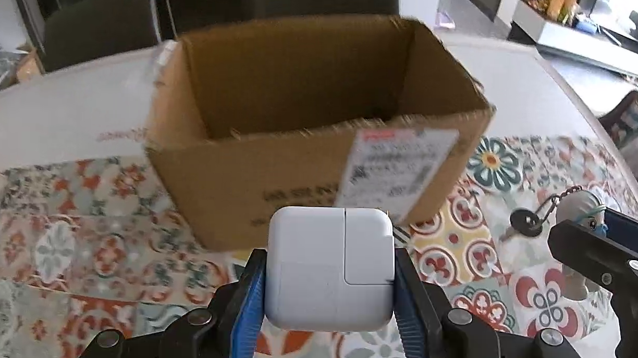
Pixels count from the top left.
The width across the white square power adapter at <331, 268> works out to 43 mm.
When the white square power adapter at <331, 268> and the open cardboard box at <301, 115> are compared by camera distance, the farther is the open cardboard box.
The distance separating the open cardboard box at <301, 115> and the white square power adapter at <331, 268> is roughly 279 mm.
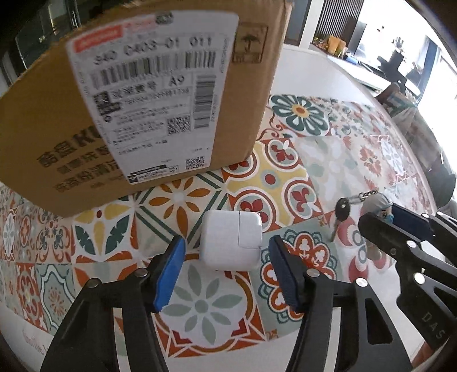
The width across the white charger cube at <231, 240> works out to 44 mm.
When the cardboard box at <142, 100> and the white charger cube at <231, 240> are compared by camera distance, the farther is the white charger cube.
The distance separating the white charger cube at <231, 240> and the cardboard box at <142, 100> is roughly 104 mm.
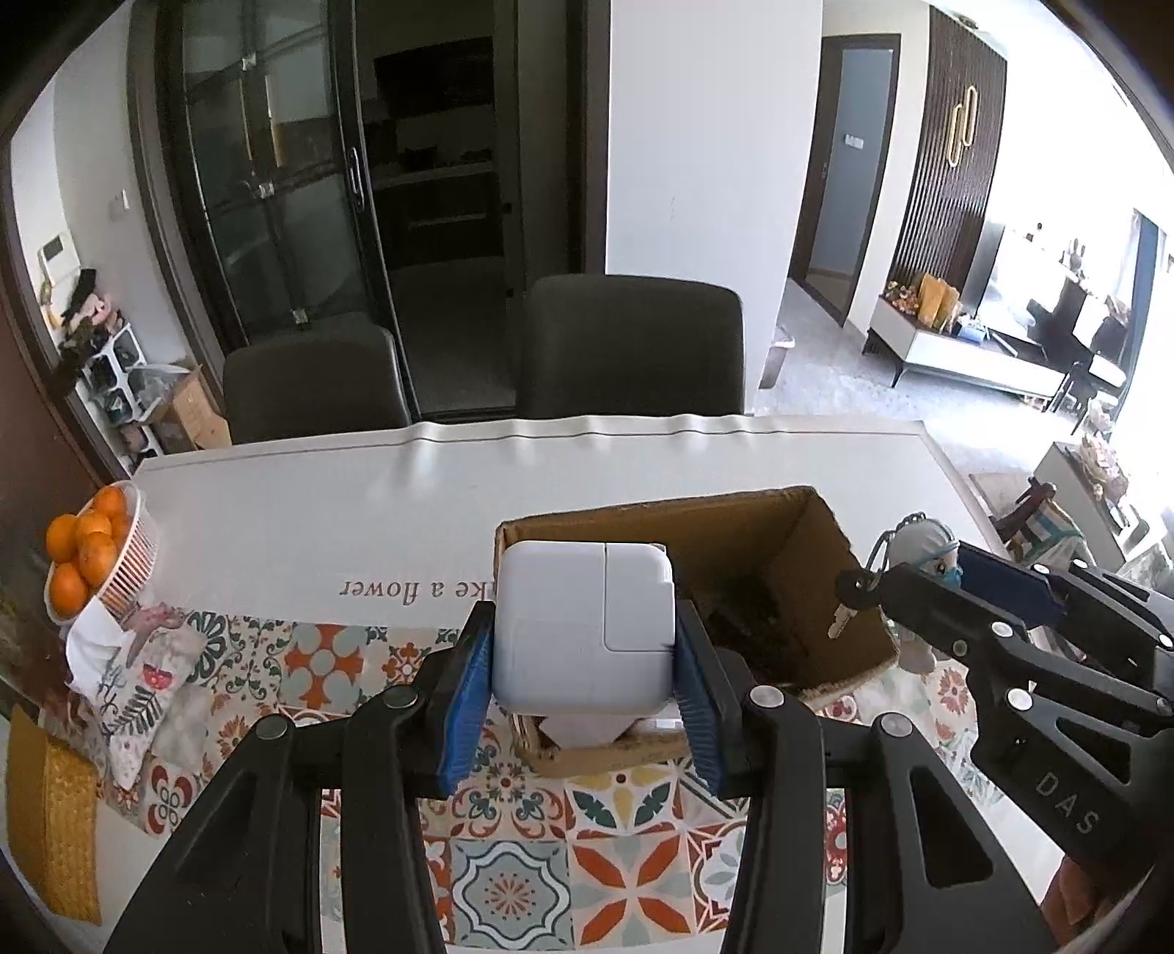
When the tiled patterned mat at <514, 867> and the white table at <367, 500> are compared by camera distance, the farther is the white table.
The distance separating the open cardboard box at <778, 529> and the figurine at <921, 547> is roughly 231 mm.
